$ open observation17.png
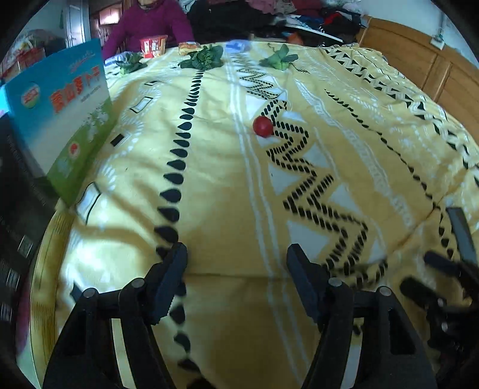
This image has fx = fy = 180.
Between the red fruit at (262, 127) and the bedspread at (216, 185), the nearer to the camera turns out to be the bedspread.
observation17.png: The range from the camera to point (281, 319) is 9.7 centimetres.
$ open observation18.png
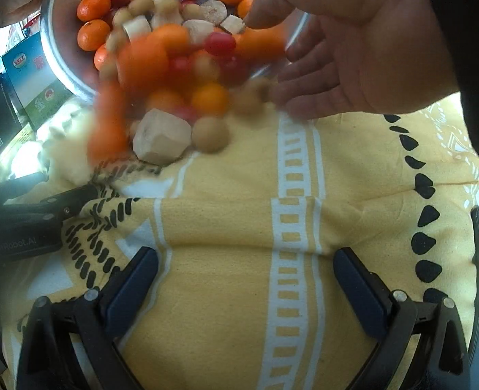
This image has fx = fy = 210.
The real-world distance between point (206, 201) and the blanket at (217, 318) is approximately 5.2 centimetres.
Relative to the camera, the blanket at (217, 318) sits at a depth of 7.6 centimetres.
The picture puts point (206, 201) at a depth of 9.4 centimetres.
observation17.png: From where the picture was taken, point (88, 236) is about 11.0 centimetres away.
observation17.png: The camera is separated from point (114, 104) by 25.7 centimetres.
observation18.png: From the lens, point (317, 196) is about 10.3 centimetres away.
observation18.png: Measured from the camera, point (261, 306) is 8.0 centimetres away.
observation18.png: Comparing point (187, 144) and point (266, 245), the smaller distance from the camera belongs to point (266, 245).
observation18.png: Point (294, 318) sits 7.5 centimetres from the camera.
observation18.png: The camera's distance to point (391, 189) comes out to 9.6 centimetres.
